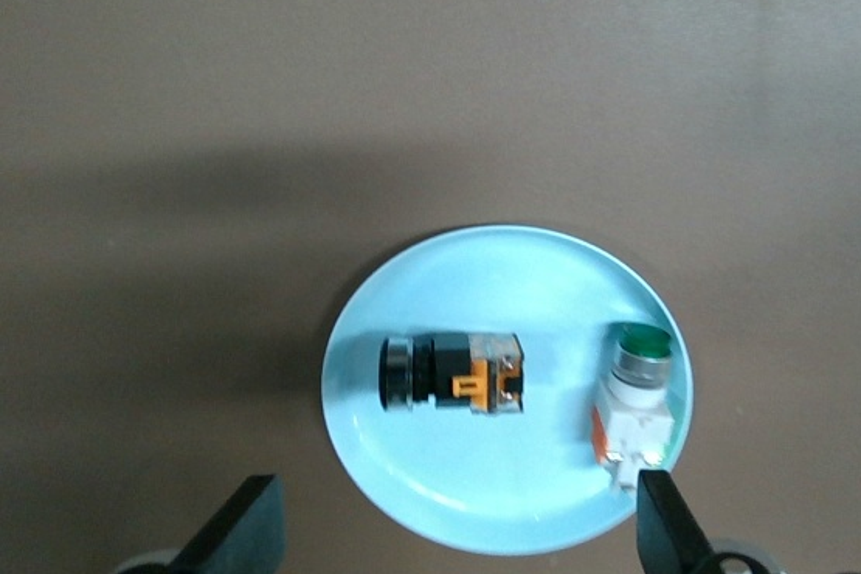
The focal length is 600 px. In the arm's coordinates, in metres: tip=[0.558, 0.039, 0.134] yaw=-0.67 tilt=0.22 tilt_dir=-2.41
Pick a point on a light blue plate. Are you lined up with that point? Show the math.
Light blue plate: pixel (467, 286)
Going straight down, the gripper lands at: (490, 297)
Gap right in the picture ≈ -0.011 m
Gap up in the picture ≈ 0.006 m
Picture right, in the arm's axes = (cos(yaw), sin(yaw)) = (cos(-0.67), sin(-0.67)) = (0.784, -0.621)
Picture up, in the arm's axes = (-sin(yaw), cos(yaw)) = (0.621, 0.784)
Move = gap right * picture right + gap up * picture up = -0.011 * (0.784, -0.621) + 0.006 * (0.621, 0.784) = (-0.005, 0.012) m
Target = tip + move = (0.558, 0.039) + (-0.005, 0.012) = (0.553, 0.051) m
Length of the move = sqrt((-0.005)^2 + 0.012^2) = 0.013 m
Lined up (within 0.02 m)? 0.013 < 0.02, so yes
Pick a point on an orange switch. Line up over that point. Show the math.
Orange switch: pixel (453, 373)
Going straight down, the gripper lands at: (490, 297)
Gap right in the picture ≈ -0.016 m
Gap up in the picture ≈ -0.024 m
Picture right, in the arm's axes = (cos(yaw), sin(yaw)) = (cos(-0.67), sin(-0.67)) = (0.784, -0.621)
Picture up, in the arm's axes = (-sin(yaw), cos(yaw)) = (0.621, 0.784)
Move = gap right * picture right + gap up * picture up = -0.016 * (0.784, -0.621) + (-0.024) * (0.621, 0.784) = (-0.027, -0.009) m
Target = tip + move = (0.558, 0.039) + (-0.027, -0.009) = (0.531, 0.030) m
Length of the move = sqrt((-0.027)^2 + (-0.009)^2) = 0.028 m
Already lined up (within 0.02 m)? 0.028 >= 0.02, so no
